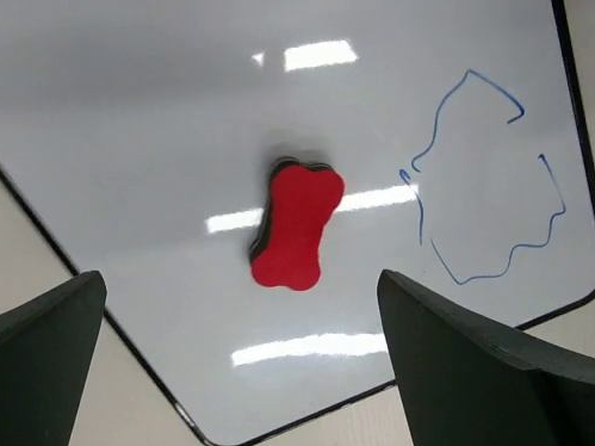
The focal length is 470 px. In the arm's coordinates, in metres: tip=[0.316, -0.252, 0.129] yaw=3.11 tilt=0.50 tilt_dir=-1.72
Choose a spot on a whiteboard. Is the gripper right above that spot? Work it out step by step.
Whiteboard: pixel (135, 73)
Going straight down, the gripper lands at: (229, 172)
Error right in the picture: about -0.047 m
Error up in the picture: about 0.054 m
Picture right, in the arm's axes = (cos(yaw), sin(yaw)) = (cos(3.11), sin(3.11)) = (-1.000, 0.032)
Picture up, in the arm's axes = (-sin(yaw), cos(yaw)) = (-0.032, -1.000)
Move = error right * picture right + error up * picture up = -0.047 * (-1.000, 0.032) + 0.054 * (-0.032, -1.000) = (0.045, -0.056) m
Goal = tip + move = (0.316, -0.252) + (0.045, -0.056) = (0.361, -0.308) m
Distance to move = sqrt(0.045^2 + (-0.056)^2) = 0.072 m
Lined up (within 0.02 m)? 0.072 >= 0.02, so no
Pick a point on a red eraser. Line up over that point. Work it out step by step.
Red eraser: pixel (304, 190)
Going straight down, the gripper lands at: (229, 172)
Error right in the picture: about 0.041 m
Error up in the picture: about -0.007 m
Picture right, in the arm's axes = (cos(yaw), sin(yaw)) = (cos(3.11), sin(3.11)) = (-1.000, 0.032)
Picture up, in the arm's axes = (-sin(yaw), cos(yaw)) = (-0.032, -1.000)
Move = error right * picture right + error up * picture up = 0.041 * (-1.000, 0.032) + (-0.007) * (-0.032, -1.000) = (-0.041, 0.008) m
Goal = tip + move = (0.316, -0.252) + (-0.041, 0.008) = (0.275, -0.244) m
Distance to move = sqrt((-0.041)^2 + 0.008^2) = 0.042 m
Lined up to begin with (within 0.02 m)? 0.042 >= 0.02, so no
